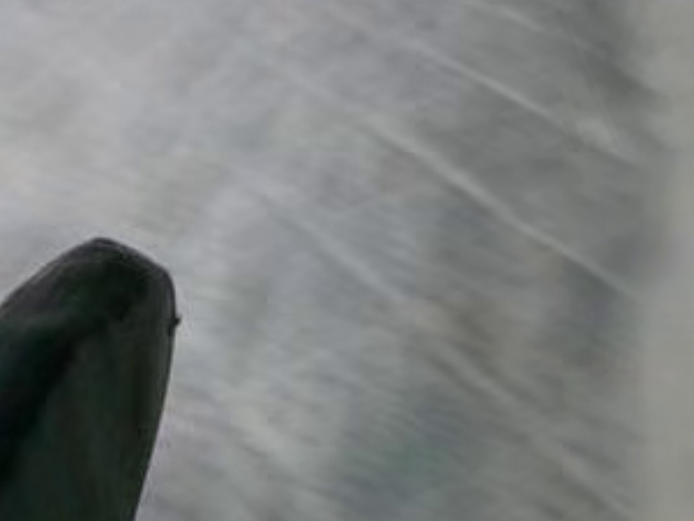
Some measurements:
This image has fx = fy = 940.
Q: Estimate the real-world distance between the surface at (462, 418) and the surface at (413, 146).
(A) 23.7 cm (B) 8.0 cm (C) 40.9 cm (D) 13.7 cm
A: (A)
Q: Work out whether the surface at (547, 206) or the surface at (54, 19) is the more distant one.
(A) the surface at (54, 19) (B) the surface at (547, 206)
A: (A)
Q: Which is the far one, the surface at (462, 418) or the surface at (413, 146)?
(A) the surface at (413, 146) (B) the surface at (462, 418)
A: (A)
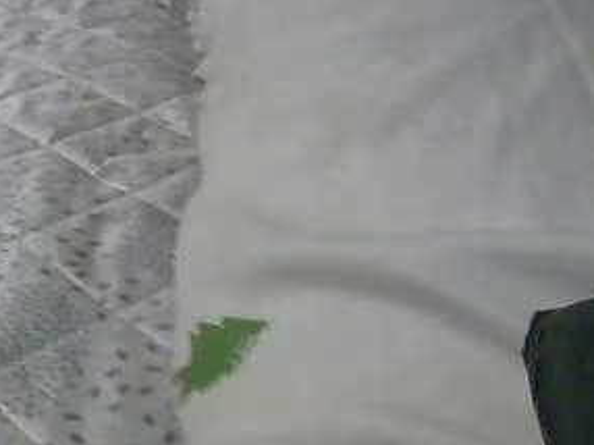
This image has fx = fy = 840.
Q: Estimate the real-world distance between the surface at (389, 292) and the surface at (237, 71).
(A) 25.1 cm (B) 13.1 cm
A: (A)
Q: Work out whether the surface at (424, 38) or the surface at (389, 292) is the more distant one.
(A) the surface at (389, 292) (B) the surface at (424, 38)
A: (B)
Q: Which is the far one, the surface at (541, 184) or the surface at (237, 71)?
(A) the surface at (237, 71) (B) the surface at (541, 184)
A: (A)
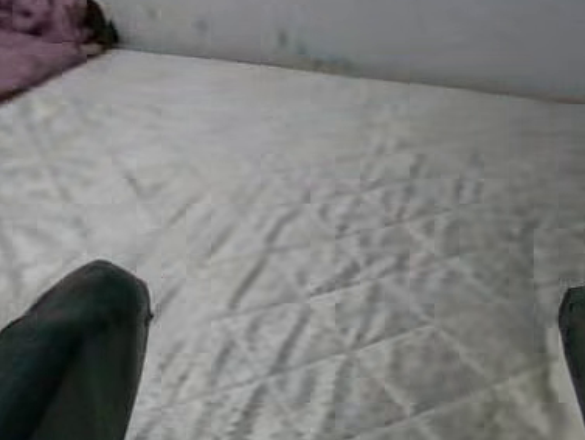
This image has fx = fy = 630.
Q: Estimate the real-world distance between the surface at (304, 154) and the surface at (309, 108).
(A) 2.1 cm (B) 4.4 cm (C) 9.3 cm (D) 19.4 cm
A: (D)
Q: Work out whether the surface at (424, 254) or the surface at (304, 154) is the more distant one.
(A) the surface at (304, 154) (B) the surface at (424, 254)
A: (A)
Q: Which is the far one, the surface at (368, 364) or the surface at (432, 196)?
(A) the surface at (368, 364) (B) the surface at (432, 196)
A: (B)
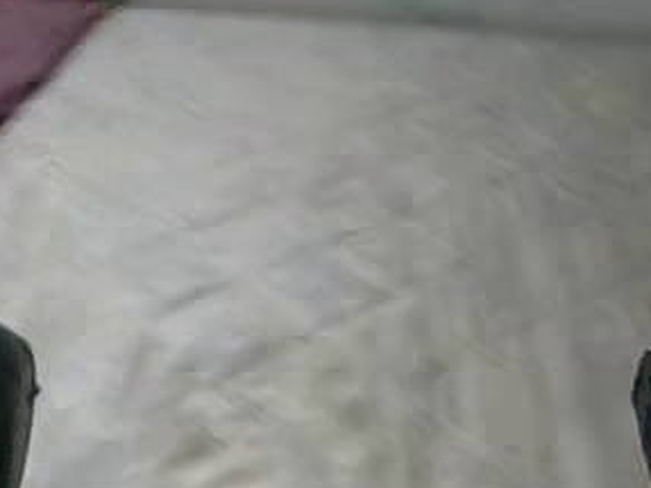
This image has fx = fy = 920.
Q: Estimate the real-world distance between the surface at (123, 352) and the surface at (26, 132).
(A) 27.5 cm (B) 41.7 cm (C) 18.1 cm
A: (B)
Q: Work out whether the surface at (227, 389) or the surface at (261, 194) is the more distant one.
(A) the surface at (261, 194) (B) the surface at (227, 389)
A: (A)
Q: Which is the far one, the surface at (159, 216) or the surface at (552, 359)?
(A) the surface at (552, 359) (B) the surface at (159, 216)
A: (B)
